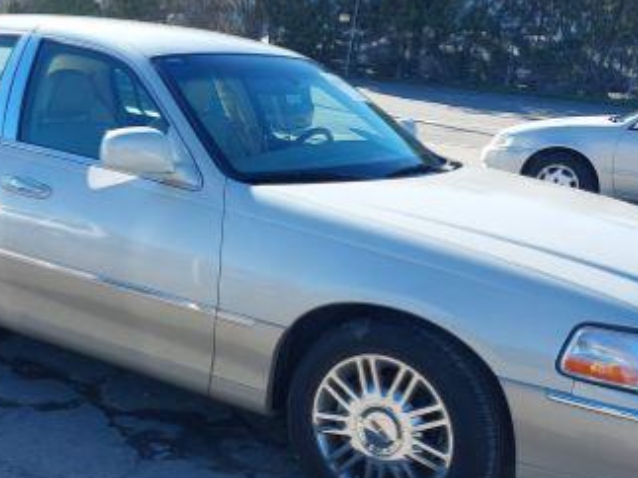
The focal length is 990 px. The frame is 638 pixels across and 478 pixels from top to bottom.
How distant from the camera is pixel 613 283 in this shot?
3.20 meters

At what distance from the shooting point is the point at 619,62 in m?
24.2

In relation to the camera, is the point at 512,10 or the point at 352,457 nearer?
the point at 352,457

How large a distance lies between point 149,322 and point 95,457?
0.59 metres

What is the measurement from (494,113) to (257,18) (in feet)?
28.0

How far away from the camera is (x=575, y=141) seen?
9.64 m

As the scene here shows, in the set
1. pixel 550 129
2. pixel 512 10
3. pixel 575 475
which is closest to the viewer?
pixel 575 475

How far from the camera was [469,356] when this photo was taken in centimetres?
324

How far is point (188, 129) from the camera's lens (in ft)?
12.4

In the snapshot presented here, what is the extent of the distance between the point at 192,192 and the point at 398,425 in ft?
3.72

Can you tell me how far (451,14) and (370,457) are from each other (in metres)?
22.2

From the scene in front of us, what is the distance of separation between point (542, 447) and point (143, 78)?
2.08 m

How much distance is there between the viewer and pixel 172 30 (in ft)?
15.0

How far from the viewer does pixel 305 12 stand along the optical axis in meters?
25.2

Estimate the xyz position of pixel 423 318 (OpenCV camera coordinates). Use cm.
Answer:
(34, 26, 327)

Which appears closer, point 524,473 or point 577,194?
point 524,473

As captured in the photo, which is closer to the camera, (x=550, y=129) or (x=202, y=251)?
(x=202, y=251)

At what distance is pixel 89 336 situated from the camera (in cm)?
395

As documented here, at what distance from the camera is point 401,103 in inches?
792

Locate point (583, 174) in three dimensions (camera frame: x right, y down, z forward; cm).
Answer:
(252, -61, 966)

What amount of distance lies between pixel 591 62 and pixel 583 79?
1.46ft

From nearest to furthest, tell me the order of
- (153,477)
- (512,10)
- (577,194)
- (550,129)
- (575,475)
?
(575,475), (153,477), (577,194), (550,129), (512,10)

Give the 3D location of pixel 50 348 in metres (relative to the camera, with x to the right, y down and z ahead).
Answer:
(-1.35, 0.55, 4.89)
